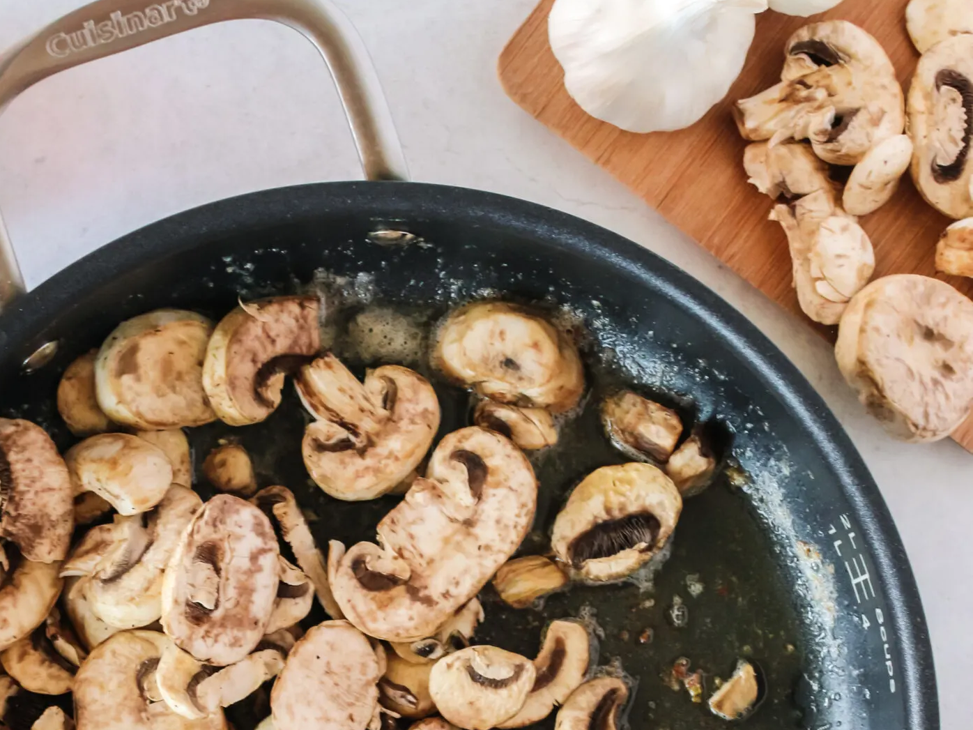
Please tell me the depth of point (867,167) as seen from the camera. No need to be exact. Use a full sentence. The distance from the camera to point (867,167) is 49 centimeters.
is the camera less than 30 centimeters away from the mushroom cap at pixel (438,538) No.
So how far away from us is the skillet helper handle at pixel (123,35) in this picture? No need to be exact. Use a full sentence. The distance between the lens and the skillet helper handle at pixel (123,35) is 44 centimeters.
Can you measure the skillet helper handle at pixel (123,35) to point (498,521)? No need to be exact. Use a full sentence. The skillet helper handle at pixel (123,35) and point (498,521) are 16 centimeters apart.
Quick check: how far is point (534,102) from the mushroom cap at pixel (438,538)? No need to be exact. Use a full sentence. A string stretched from point (534,102) to the mushroom cap at pixel (438,538) would measure 13 centimeters.
